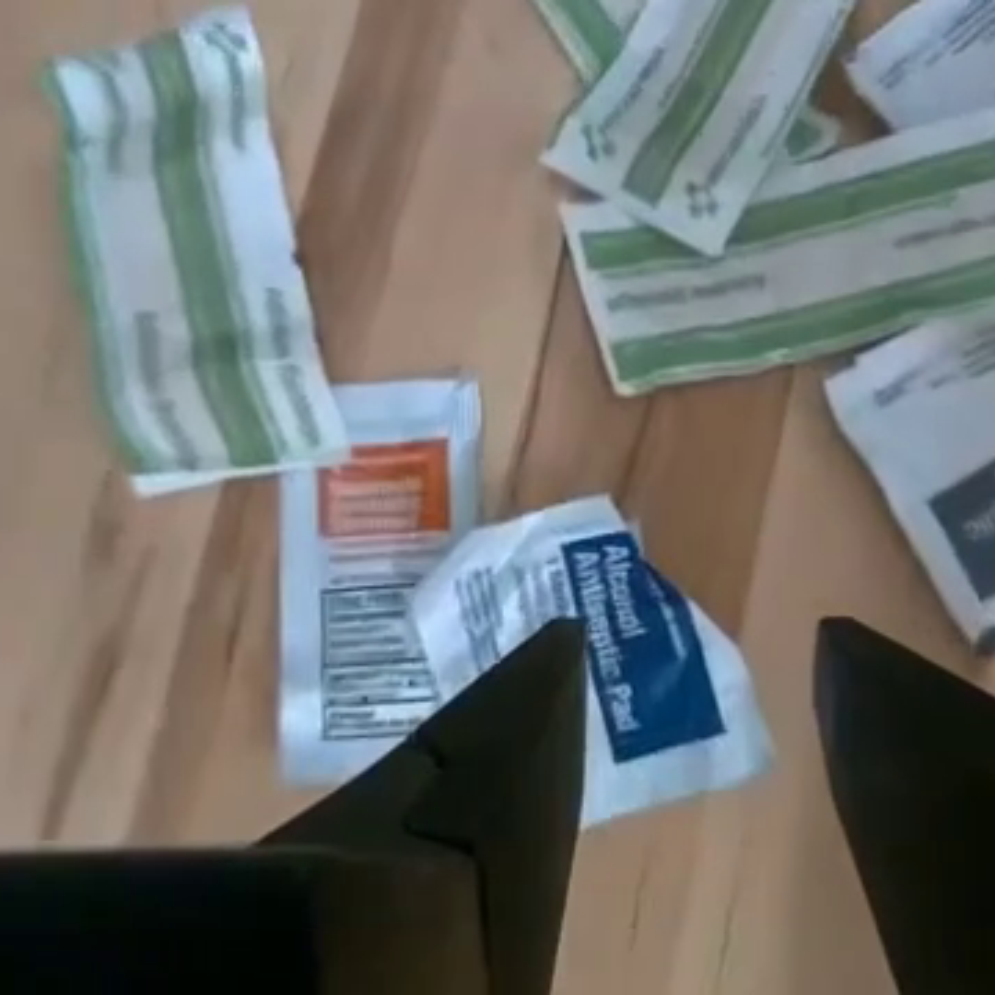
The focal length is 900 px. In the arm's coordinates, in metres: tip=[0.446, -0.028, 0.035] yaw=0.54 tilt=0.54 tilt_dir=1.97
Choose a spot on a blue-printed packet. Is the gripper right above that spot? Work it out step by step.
Blue-printed packet: pixel (545, 567)
Where the gripper would land: (676, 649)
Gap right in the picture ≈ -0.021 m
Gap up in the picture ≈ 0.013 m
Picture right, in the arm's axes = (cos(yaw), sin(yaw)) = (cos(0.54), sin(0.54)) = (0.858, 0.514)
Picture up, in the arm's axes = (-sin(yaw), cos(yaw)) = (-0.514, 0.858)
Move = gap right × picture right + gap up × picture up = -0.021 × (0.858, 0.514) + 0.013 × (-0.514, 0.858) = (-0.025, 0.000) m
Goal = tip + move = (0.446, -0.028) + (-0.025, 0.000) = (0.421, -0.028) m
Length of the move = √((-0.025)² + 0.000²) = 0.025 m
Lined up (within 0.02 m)? 0.025 ≥ 0.02, so no
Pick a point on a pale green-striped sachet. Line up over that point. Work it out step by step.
Pale green-striped sachet: pixel (670, 136)
Where the gripper would land: (676, 649)
Gap right in the picture ≈ -0.001 m
Gap up in the picture ≈ 0.087 m
Picture right, in the arm's axes = (cos(yaw), sin(yaw)) = (cos(0.54), sin(0.54)) = (0.858, 0.514)
Picture up, in the arm's axes = (-sin(yaw), cos(yaw)) = (-0.514, 0.858)
Move = gap right × picture right + gap up × picture up = -0.001 × (0.858, 0.514) + 0.087 × (-0.514, 0.858) = (-0.046, 0.074) m
Goal = tip + move = (0.446, -0.028) + (-0.046, 0.074) = (0.400, 0.046) m
Length of the move = √((-0.046)² + 0.074²) = 0.087 m
Lined up before the move (within 0.02 m)? 0.087 ≥ 0.02, so no
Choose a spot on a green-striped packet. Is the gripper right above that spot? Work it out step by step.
Green-striped packet: pixel (902, 233)
Where the gripper would land: (676, 649)
Gap right in the picture ≈ 0.039 m
Gap up in the picture ≈ 0.071 m
Picture right, in the arm's axes = (cos(yaw), sin(yaw)) = (cos(0.54), sin(0.54)) = (0.858, 0.514)
Picture up, in the arm's axes = (-sin(yaw), cos(yaw)) = (-0.514, 0.858)
Move = gap right × picture right + gap up × picture up = 0.039 × (0.858, 0.514) + 0.071 × (-0.514, 0.858) = (-0.003, 0.081) m
Goal = tip + move = (0.446, -0.028) + (-0.003, 0.081) = (0.443, 0.053) m
Length of the move = √((-0.003)² + 0.081²) = 0.081 m
Lined up (within 0.02 m)? 0.081 ≥ 0.02, so no
